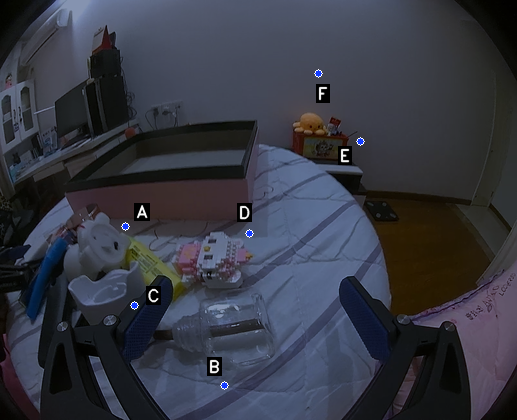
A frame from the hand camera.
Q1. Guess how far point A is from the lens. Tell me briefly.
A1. That's 20.2 centimetres.

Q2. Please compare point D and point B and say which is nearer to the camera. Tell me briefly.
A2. It's point B.

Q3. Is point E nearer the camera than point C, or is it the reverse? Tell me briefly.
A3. The closer one is point C.

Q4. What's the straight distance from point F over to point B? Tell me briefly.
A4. Somewhere around 143.4 centimetres.

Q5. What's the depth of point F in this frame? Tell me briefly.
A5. Depth: 97.0 centimetres.

